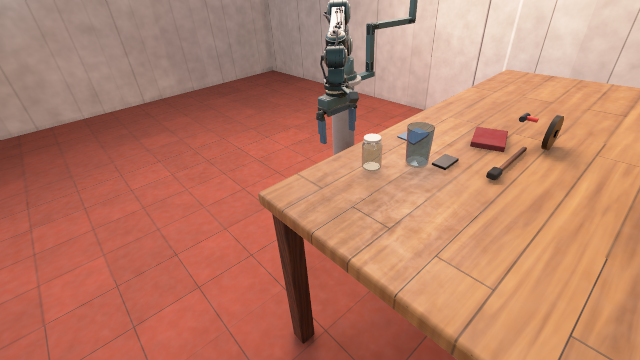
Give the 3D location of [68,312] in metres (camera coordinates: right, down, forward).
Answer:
(-1.254, 0.661, 1.554)

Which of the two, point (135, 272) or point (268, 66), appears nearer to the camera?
point (135, 272)

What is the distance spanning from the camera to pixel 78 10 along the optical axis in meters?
3.508

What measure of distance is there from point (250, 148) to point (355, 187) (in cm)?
216.5

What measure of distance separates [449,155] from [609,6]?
2.148m

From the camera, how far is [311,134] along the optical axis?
3140mm

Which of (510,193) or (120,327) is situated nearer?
(510,193)

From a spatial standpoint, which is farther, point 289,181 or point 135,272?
point 135,272

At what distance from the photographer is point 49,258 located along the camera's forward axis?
1.880m

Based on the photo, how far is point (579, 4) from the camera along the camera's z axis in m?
2.222

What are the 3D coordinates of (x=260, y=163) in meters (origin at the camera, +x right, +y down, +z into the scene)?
(-0.516, -0.143, 2.704)

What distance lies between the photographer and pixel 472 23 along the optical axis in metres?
2.789

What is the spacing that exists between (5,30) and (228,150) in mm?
2688

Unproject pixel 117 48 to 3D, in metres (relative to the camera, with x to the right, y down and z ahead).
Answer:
(-2.516, -1.634, 3.874)

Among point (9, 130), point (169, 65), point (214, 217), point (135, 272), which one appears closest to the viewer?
point (135, 272)

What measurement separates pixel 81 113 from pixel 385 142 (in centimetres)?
424.6

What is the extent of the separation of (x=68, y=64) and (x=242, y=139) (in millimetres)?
2391

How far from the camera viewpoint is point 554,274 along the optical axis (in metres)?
0.652

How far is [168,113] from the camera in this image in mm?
3901

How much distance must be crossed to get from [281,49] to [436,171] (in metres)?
4.640

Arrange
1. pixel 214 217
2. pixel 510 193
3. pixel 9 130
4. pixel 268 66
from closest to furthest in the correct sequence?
pixel 510 193 < pixel 214 217 < pixel 9 130 < pixel 268 66

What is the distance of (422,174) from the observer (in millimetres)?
997

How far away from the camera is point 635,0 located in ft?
6.622
